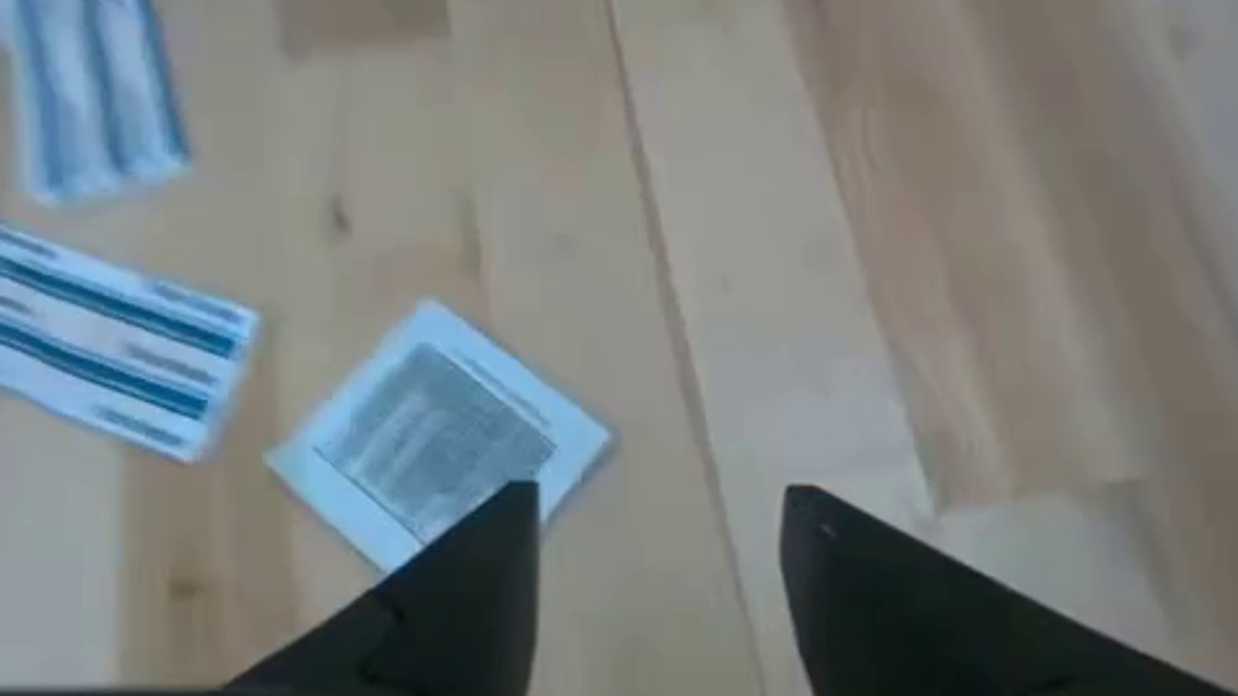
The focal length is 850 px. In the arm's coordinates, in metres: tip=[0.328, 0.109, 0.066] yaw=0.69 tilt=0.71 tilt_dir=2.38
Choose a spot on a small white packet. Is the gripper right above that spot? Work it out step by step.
Small white packet: at (445, 424)
Going straight down, the gripper lands at: (669, 573)
Error right in the picture ≈ -0.048 m
Error up in the picture ≈ 0.030 m
Picture right, in the arm's axes = (cos(yaw), sin(yaw)) = (cos(0.69), sin(0.69)) = (0.771, 0.637)
Picture up, in the arm's axes = (-sin(yaw), cos(yaw)) = (-0.637, 0.771)
Move = error right × picture right + error up × picture up = -0.048 × (0.771, 0.637) + 0.030 × (-0.637, 0.771) = (-0.056, -0.007) m
Goal = tip + move = (0.328, 0.109) + (-0.056, -0.007) = (0.272, 0.102) m
Distance to move = √((-0.056)² + (-0.007)²) = 0.056 m
Lined up (within 0.02 m)? 0.056 ≥ 0.02, so no
